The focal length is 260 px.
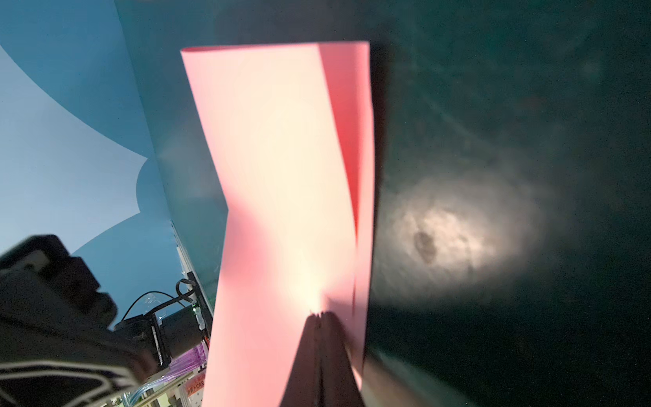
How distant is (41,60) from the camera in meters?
0.448

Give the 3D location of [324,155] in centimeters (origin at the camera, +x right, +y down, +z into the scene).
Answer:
(0.0, -1.2, 6.7)

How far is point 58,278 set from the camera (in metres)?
0.151

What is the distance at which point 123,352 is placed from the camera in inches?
4.23

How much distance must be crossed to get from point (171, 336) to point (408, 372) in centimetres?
50.5

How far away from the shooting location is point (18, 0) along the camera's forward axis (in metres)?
0.406

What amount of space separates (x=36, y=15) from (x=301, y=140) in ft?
2.250

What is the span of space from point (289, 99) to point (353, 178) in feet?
0.084

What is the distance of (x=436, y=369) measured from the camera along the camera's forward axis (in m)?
0.064

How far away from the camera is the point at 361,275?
0.074 metres

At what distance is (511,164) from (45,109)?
2.406ft

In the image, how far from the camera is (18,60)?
17.03 inches

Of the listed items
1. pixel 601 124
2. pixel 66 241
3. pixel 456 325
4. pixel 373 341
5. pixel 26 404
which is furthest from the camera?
pixel 66 241

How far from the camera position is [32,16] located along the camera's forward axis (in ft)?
1.385

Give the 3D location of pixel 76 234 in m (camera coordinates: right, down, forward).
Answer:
(-0.557, 0.062, 0.579)

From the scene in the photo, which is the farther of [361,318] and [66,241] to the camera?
[66,241]

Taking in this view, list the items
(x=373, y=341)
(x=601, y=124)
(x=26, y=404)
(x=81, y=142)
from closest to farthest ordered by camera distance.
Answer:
(x=601, y=124), (x=373, y=341), (x=26, y=404), (x=81, y=142)

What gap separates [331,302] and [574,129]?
0.247 ft

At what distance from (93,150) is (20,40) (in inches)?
8.00

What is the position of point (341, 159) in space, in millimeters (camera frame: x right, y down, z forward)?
(4, -10, 63)

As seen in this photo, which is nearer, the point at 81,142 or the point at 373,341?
the point at 373,341

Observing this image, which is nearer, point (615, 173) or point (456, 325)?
point (615, 173)

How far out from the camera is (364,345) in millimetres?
85
